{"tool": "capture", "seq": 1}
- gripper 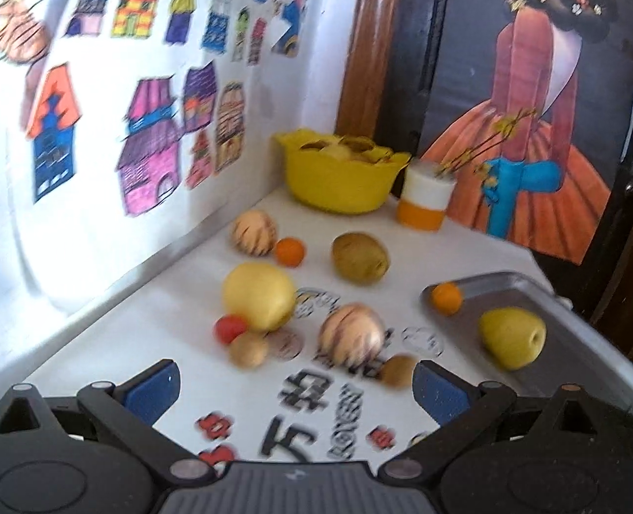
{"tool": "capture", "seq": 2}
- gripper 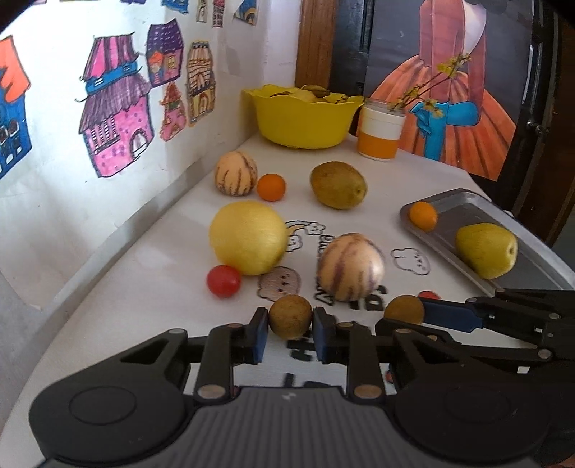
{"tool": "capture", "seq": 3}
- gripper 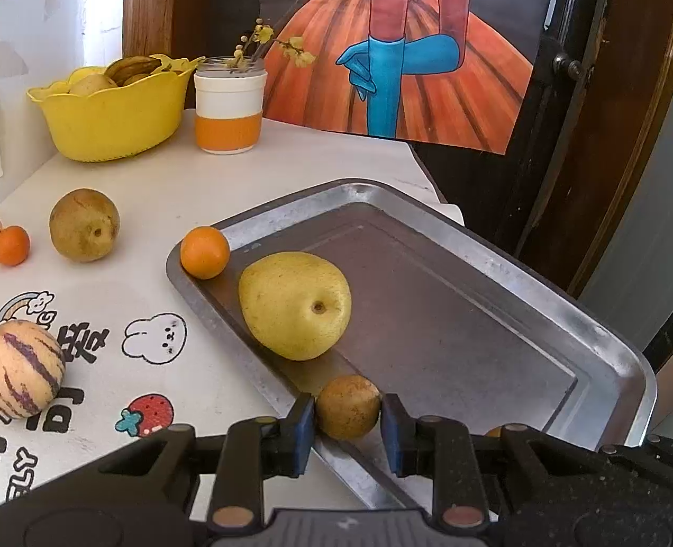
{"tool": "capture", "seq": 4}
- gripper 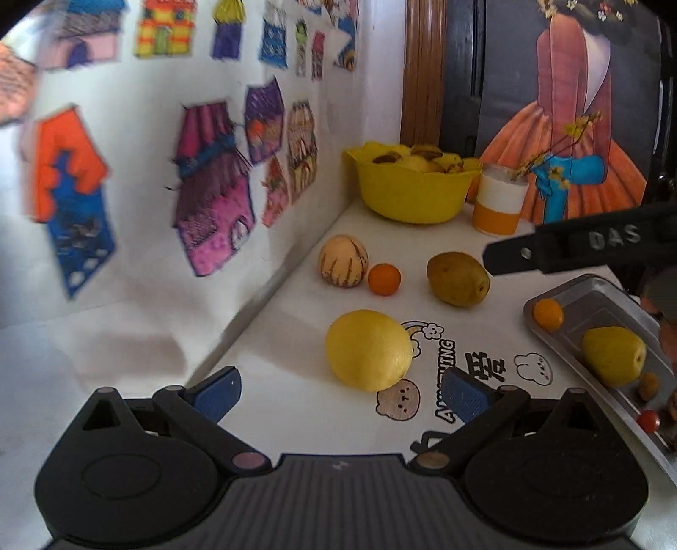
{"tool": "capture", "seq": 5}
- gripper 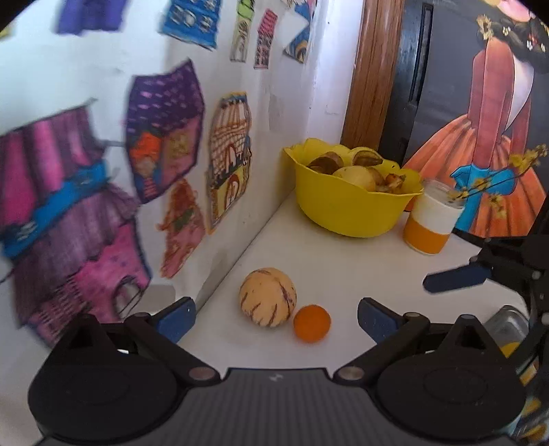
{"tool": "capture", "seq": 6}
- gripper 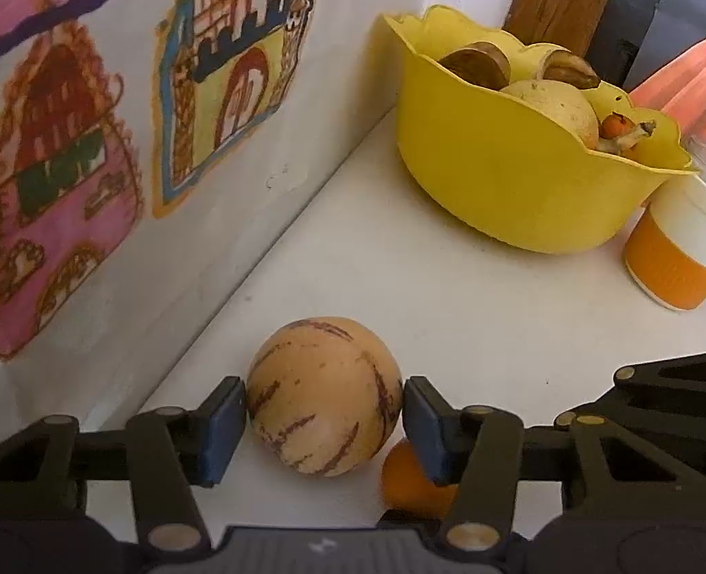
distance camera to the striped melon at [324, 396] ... 0.139 meters
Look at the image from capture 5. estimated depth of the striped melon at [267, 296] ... 0.202 meters
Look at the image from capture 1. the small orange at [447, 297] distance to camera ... 0.357 meters
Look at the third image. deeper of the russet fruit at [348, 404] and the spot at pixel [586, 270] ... the spot at pixel [586, 270]
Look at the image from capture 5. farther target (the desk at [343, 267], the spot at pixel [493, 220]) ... the spot at pixel [493, 220]
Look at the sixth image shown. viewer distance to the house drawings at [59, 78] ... 0.064 meters
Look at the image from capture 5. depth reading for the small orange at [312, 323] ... 0.207 meters
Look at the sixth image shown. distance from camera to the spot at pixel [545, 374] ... 0.237 meters
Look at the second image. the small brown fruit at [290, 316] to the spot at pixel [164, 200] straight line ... 0.194 meters
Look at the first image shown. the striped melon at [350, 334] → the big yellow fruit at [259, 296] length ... 0.074 meters
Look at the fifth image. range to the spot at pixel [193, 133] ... 0.133 meters
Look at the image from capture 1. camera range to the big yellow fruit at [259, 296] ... 0.271 meters
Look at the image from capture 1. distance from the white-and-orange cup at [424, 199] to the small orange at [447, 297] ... 0.230 meters
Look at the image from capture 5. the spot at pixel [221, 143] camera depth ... 0.172 meters
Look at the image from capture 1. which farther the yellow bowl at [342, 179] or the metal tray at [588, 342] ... the yellow bowl
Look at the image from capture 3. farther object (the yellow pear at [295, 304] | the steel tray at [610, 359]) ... the steel tray
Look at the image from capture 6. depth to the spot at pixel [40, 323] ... 0.084 meters
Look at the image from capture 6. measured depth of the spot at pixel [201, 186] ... 0.135 meters
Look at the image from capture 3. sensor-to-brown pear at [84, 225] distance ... 0.228 meters
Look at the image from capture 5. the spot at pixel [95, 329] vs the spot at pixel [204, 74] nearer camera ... the spot at pixel [95, 329]
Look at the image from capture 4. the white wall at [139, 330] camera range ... 0.143 meters
